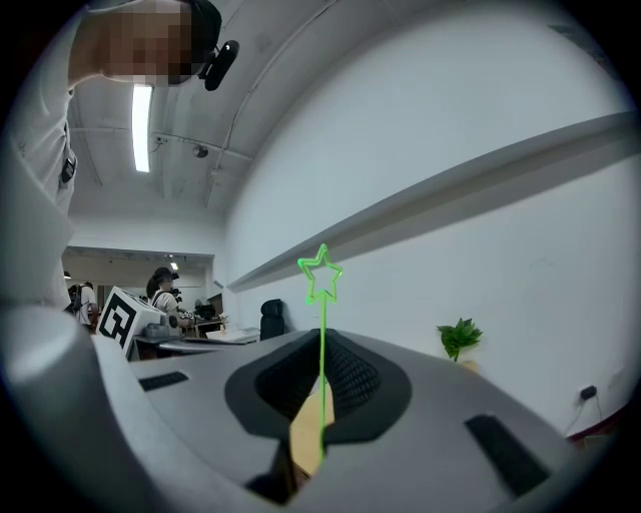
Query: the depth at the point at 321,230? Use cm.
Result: 84.5 cm
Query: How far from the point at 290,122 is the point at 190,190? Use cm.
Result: 264.3 cm
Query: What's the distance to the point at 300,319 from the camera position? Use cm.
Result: 120.1 cm
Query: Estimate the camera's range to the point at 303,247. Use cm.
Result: 109.0 cm
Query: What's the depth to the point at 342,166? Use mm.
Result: 767 mm
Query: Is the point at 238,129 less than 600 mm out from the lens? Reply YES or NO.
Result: NO
